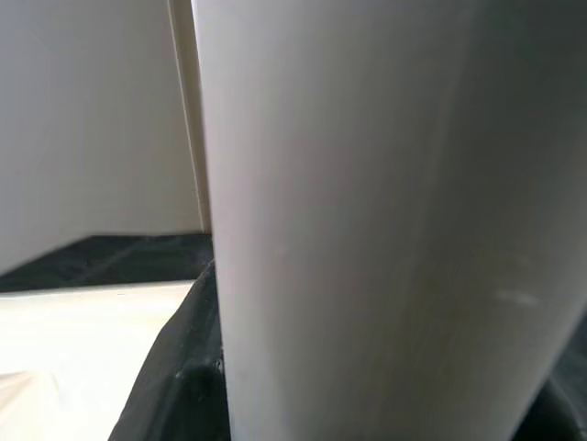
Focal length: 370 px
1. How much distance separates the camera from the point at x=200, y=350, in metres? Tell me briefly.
From where the picture was taken, the point at x=200, y=350 is about 0.06 metres away.
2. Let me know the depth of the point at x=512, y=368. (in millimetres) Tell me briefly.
The point at x=512, y=368 lies at roughly 56 millimetres from the camera.
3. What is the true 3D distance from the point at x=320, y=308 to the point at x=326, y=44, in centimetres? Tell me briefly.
The point at x=320, y=308 and the point at x=326, y=44 sit about 3 centimetres from each other.
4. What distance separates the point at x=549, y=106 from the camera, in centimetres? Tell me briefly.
The point at x=549, y=106 has a depth from the camera of 4 centimetres.
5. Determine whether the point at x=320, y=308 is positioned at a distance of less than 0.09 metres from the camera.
Yes.
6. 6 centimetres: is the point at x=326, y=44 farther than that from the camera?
No.
